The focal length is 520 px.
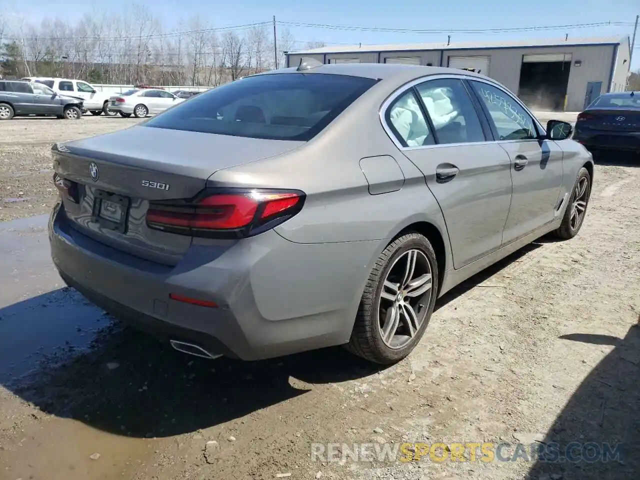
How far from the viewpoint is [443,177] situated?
309 centimetres

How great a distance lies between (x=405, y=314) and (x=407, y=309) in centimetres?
4

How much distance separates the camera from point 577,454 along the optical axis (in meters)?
2.31

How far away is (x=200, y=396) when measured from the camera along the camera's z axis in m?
2.70

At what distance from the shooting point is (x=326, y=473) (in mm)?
2189

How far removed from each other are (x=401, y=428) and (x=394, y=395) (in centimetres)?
27

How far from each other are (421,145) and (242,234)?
1396 millimetres

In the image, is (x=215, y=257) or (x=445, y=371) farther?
(x=445, y=371)

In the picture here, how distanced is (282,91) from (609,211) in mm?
5427

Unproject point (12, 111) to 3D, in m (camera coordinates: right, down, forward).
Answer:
(-12.46, -5.22, 21.20)

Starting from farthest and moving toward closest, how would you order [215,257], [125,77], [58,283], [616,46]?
[125,77]
[616,46]
[58,283]
[215,257]

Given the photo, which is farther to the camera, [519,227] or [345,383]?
[519,227]

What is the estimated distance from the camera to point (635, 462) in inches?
89.3

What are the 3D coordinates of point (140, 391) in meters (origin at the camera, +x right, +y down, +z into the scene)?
(-0.93, 0.79, 2.72)

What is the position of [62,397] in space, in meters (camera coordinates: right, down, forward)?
(-1.31, 0.80, 2.67)

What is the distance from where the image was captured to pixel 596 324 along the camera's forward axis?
11.6 ft

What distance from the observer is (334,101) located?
288 cm

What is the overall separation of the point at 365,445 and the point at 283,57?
67.1m

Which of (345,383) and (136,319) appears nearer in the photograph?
(136,319)

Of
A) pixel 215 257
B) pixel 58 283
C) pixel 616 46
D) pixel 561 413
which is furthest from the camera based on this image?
pixel 616 46

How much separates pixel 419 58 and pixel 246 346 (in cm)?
4672

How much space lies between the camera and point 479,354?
10.4 ft

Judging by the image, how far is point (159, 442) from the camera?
2.37 metres
